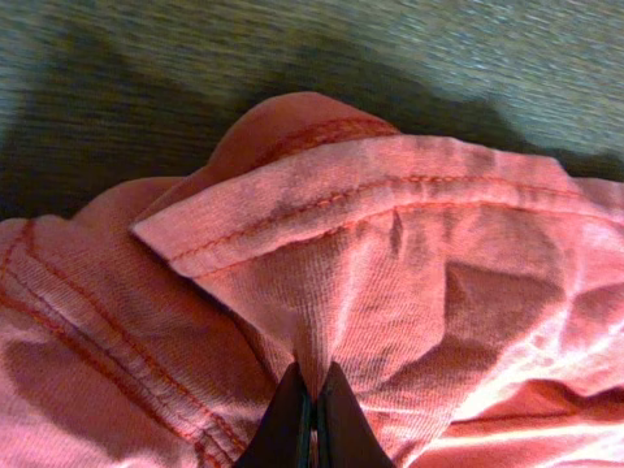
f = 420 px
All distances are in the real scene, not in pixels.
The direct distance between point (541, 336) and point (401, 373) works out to 4.0 centimetres.
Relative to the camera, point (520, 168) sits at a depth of 10.6 centimetres.
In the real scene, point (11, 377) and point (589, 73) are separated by 16.0 centimetres, point to point.
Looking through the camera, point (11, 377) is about 8.0 centimetres away.
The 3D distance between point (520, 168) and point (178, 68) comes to 8.5 centimetres.
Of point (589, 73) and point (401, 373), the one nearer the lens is point (401, 373).
